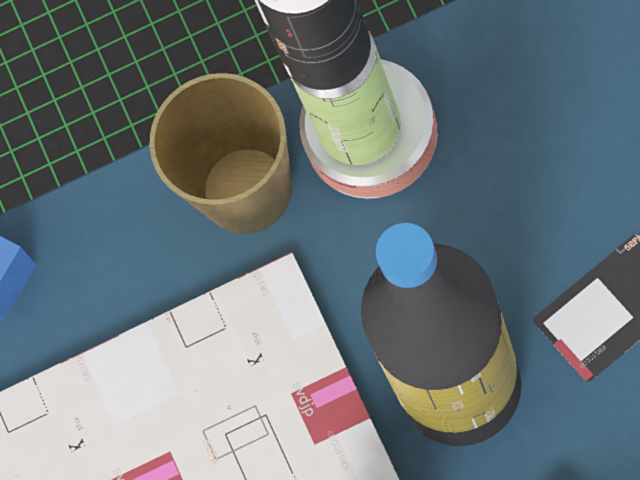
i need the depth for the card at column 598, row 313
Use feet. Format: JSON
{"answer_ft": 5.5}
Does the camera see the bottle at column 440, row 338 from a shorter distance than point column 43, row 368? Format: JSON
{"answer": true}
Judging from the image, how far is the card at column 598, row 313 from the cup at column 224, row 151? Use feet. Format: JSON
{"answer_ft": 0.9}
